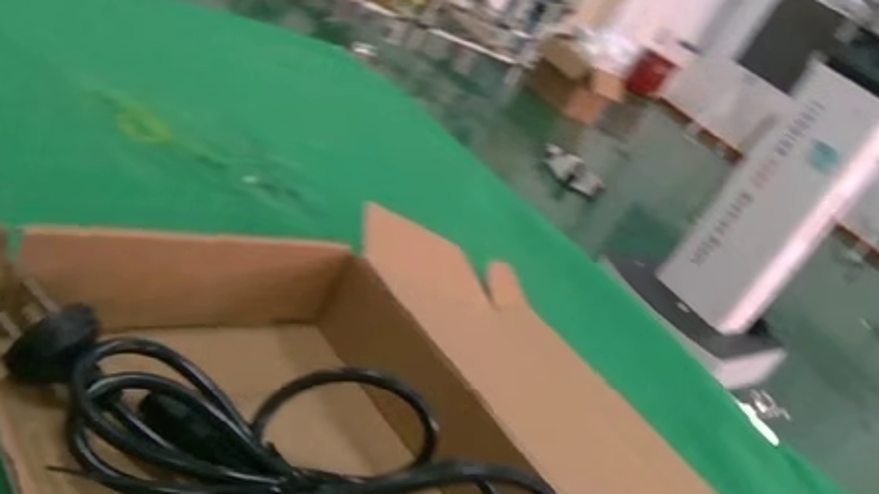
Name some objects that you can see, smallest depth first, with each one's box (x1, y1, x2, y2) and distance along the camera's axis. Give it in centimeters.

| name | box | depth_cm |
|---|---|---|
| brown cardboard box | [527, 40, 624, 124] | 557.3 |
| red bin | [626, 49, 676, 97] | 666.9 |

